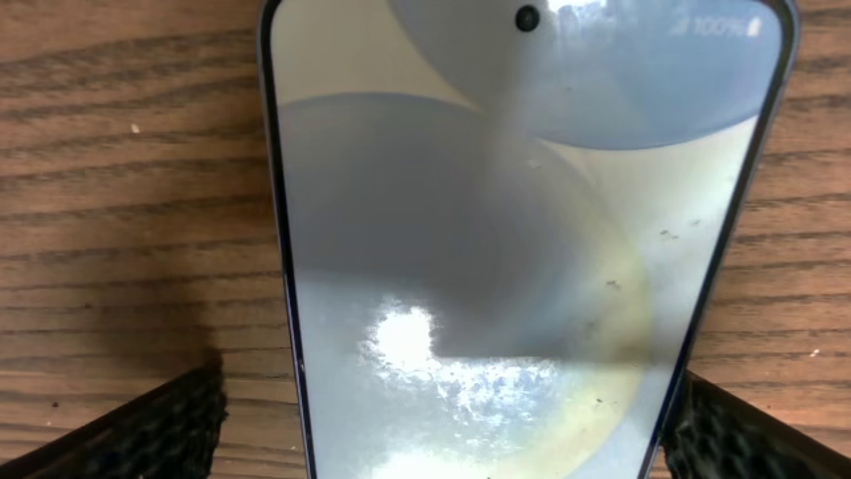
Euclidean distance, fingertips → the phone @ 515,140?
1) 10.4 cm
2) 3.2 cm
3) 5.8 cm
4) 1.8 cm
=> 3
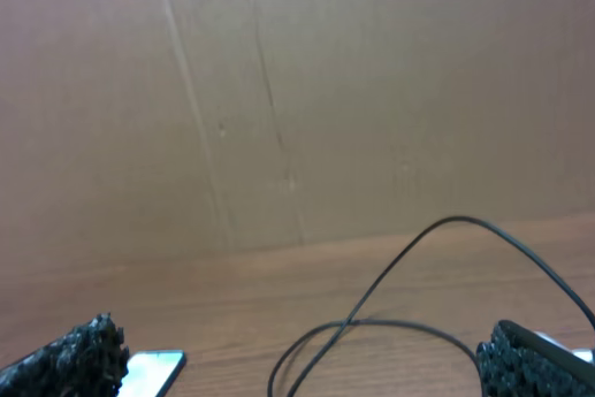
Euclidean distance, fingertips → the phone @ 155,365?
1) 41.3 cm
2) 88.8 cm
=> 1
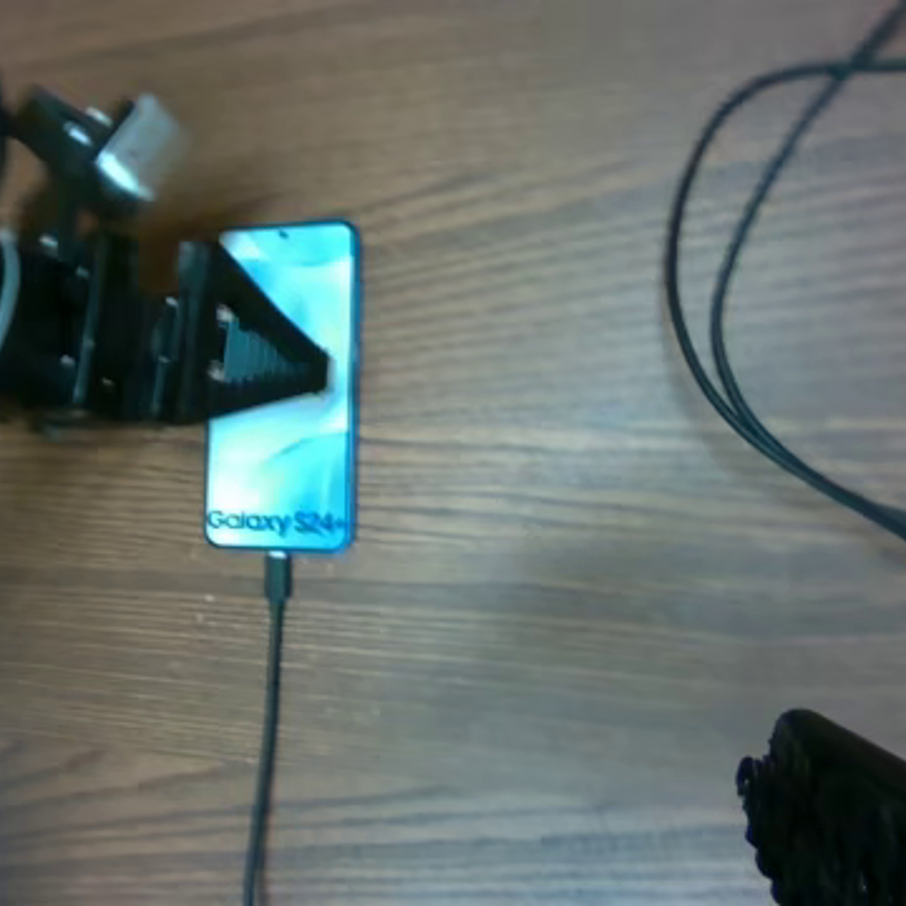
Euclidean distance, fingertips → the phone?
1) 60.4 cm
2) 30.1 cm
3) 15.0 cm
=> 2
